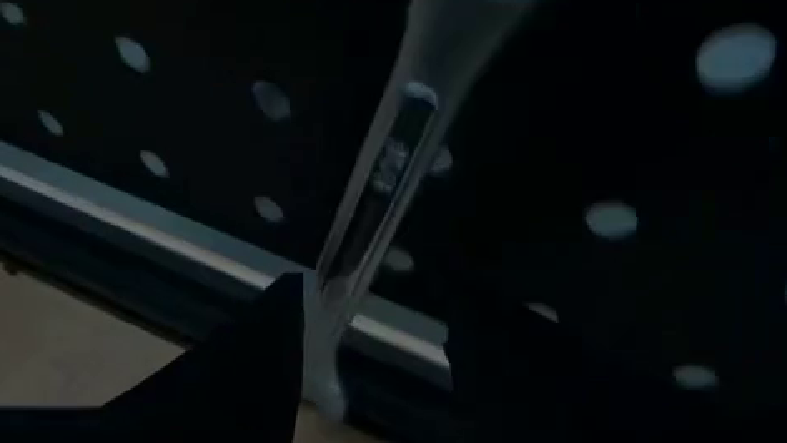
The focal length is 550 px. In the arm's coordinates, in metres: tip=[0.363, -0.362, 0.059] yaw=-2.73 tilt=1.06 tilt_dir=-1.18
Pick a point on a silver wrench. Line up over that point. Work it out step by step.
Silver wrench: at (385, 182)
Going straight down, the gripper lands at: (353, 383)
Gap right in the picture ~ 0.002 m
Gap up in the picture ~ 0.017 m
Picture right, in the arm's axes = (cos(yaw), sin(yaw)) = (cos(-2.73), sin(-2.73)) = (-0.916, -0.400)
Picture up, in the arm's axes = (-sin(yaw), cos(yaw)) = (0.400, -0.916)
Move = gap right * picture right + gap up * picture up = 0.002 * (-0.916, -0.400) + 0.017 * (0.400, -0.916) = (0.005, -0.016) m
Target = tip + move = (0.363, -0.362) + (0.005, -0.016) = (0.368, -0.378) m
Length of the move = sqrt(0.005**2 + (-0.016)**2) = 0.017 m
Lined up to begin with (within 0.02 m)? 0.017 < 0.02, so yes
